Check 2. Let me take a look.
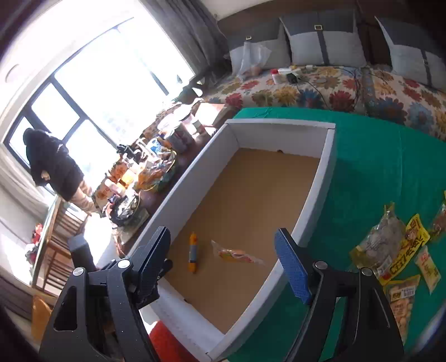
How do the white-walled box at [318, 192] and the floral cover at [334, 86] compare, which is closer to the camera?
The white-walled box.
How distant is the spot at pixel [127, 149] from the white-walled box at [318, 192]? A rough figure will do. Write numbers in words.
Forty-seven inches.
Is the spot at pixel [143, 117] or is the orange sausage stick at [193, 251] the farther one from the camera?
The spot at pixel [143, 117].
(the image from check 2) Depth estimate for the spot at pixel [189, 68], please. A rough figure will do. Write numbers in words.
Fifty-eight inches.
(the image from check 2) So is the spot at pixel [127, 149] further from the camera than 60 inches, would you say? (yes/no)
No.
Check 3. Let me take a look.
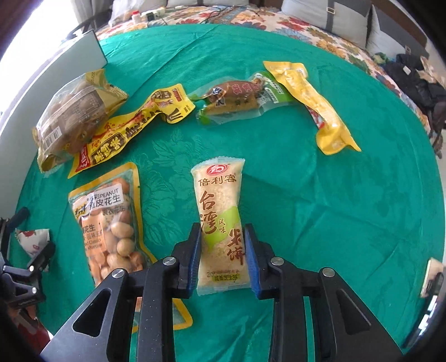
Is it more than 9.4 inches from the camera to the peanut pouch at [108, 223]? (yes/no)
No.
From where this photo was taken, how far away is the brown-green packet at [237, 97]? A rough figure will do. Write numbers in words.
Seven inches.
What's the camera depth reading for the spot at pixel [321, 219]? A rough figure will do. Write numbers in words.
Five inches.
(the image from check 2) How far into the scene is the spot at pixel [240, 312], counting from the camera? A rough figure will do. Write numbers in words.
Ten inches.
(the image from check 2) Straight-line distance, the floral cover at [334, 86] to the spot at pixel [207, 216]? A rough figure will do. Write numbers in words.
Thirty-four inches.
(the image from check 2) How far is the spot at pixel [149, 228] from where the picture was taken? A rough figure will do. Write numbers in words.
Sixteen inches.
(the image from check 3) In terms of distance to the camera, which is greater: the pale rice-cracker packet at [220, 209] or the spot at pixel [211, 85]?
The spot at pixel [211, 85].
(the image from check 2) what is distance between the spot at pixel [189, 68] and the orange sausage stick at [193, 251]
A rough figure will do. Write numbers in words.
Seventy inches.
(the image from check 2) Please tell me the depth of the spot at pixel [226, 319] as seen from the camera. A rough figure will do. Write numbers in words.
Ten inches.
